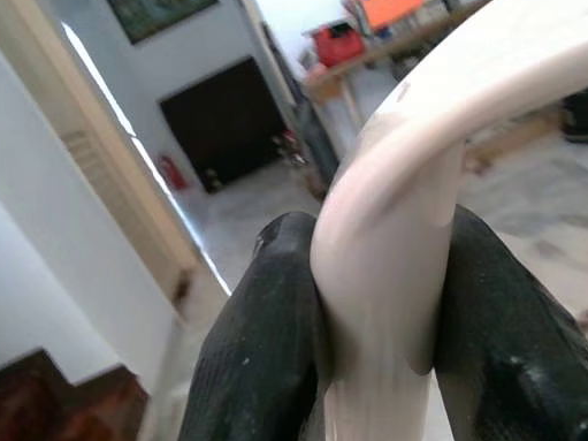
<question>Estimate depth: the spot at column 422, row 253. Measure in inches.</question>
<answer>Its depth is about 2.5 inches.</answer>
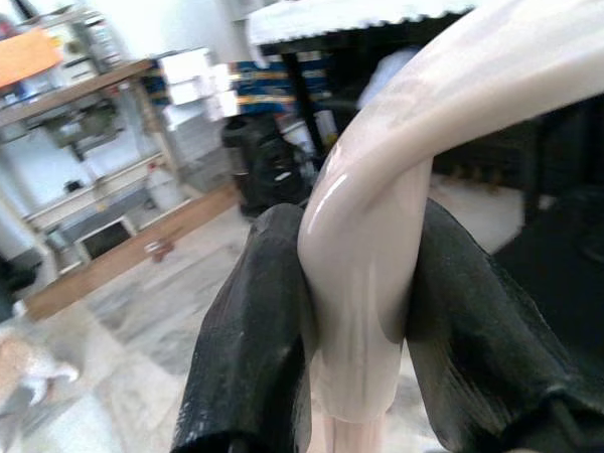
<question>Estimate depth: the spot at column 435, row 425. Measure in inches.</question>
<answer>Its depth is about 2.8 inches.</answer>
